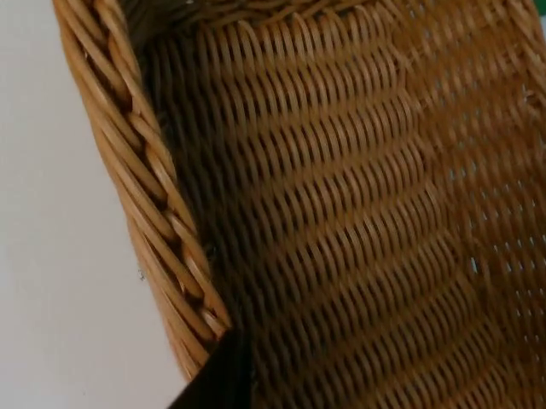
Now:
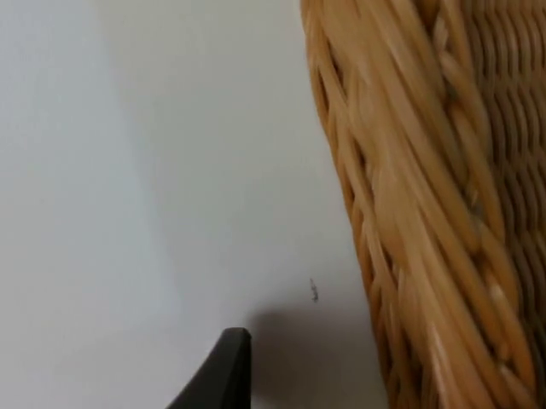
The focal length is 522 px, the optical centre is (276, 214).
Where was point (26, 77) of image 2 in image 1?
out of view
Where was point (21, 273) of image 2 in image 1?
out of view
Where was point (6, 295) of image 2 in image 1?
out of view
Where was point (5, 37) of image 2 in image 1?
out of view
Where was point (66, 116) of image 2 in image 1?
out of view
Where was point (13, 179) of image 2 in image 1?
out of view
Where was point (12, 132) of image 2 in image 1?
out of view
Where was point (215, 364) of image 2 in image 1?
on the gripper
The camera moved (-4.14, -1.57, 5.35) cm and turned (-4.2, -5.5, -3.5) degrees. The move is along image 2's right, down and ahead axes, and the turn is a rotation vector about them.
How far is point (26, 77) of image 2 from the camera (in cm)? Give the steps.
Match in image 1: out of view, so can't triangulate
Depth by eye ≈ 12.2 cm
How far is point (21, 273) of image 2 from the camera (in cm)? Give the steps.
Match in image 1: out of view, so can't triangulate
Depth by eye ≈ 11.7 cm
